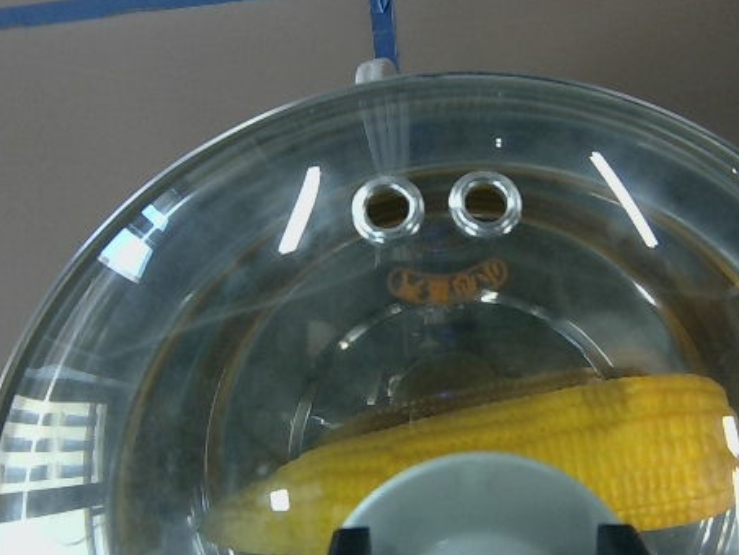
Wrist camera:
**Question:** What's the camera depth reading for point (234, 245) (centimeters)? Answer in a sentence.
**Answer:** I'd estimate 22.3 cm.

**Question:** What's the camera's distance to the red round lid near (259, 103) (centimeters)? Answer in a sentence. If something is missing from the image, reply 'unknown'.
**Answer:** unknown

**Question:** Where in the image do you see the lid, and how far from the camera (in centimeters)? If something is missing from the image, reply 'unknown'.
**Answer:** (225, 307), 23.9 cm

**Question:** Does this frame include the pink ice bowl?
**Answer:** no

